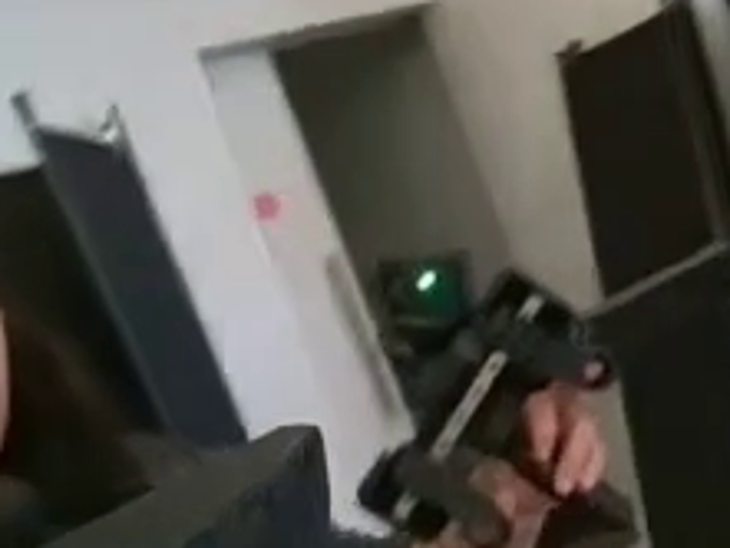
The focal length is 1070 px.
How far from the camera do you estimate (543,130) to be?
383.1 cm

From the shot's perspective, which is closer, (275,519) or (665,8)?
(275,519)

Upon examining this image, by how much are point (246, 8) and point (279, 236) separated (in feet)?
2.533

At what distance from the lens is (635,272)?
3.230m

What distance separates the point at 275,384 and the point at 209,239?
20.12 inches

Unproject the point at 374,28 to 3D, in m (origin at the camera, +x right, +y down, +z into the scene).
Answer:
(0.051, -0.921, 4.115)

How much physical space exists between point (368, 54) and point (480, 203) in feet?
2.325

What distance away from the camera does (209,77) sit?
3.727 meters

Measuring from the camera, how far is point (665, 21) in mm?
3220

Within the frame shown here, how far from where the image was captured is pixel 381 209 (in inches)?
163.03

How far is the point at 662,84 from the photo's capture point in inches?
125.95

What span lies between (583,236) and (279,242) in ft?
3.458

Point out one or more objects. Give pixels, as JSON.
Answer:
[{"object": "controller", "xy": [480, 467]}]

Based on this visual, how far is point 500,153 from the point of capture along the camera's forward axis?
4052 mm

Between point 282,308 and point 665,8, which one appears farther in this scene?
point 282,308

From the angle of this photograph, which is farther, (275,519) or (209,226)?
(209,226)

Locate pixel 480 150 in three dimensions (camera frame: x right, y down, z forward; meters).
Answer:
(0.450, -0.476, 4.136)

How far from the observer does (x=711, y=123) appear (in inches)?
120.56
